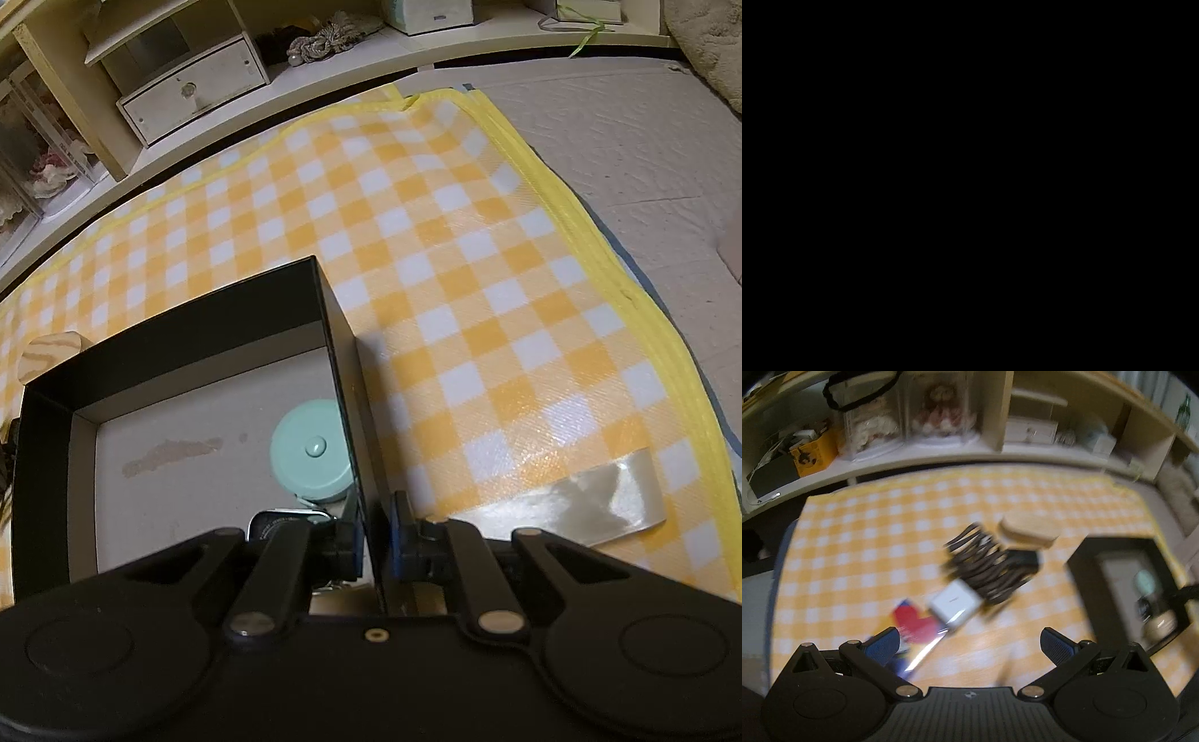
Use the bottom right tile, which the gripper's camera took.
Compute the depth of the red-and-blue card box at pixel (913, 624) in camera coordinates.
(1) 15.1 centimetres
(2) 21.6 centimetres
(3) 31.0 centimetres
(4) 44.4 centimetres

(2)

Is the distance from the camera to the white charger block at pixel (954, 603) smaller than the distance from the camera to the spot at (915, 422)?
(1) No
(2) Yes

(2)

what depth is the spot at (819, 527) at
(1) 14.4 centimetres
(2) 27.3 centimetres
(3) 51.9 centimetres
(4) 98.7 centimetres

(2)

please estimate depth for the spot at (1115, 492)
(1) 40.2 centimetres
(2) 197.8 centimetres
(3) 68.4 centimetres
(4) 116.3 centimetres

(1)

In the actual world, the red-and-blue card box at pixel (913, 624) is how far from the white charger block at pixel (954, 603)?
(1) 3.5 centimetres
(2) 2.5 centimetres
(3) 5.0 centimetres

(3)

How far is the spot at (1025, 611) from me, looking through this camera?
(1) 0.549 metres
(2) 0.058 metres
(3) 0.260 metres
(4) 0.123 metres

(3)

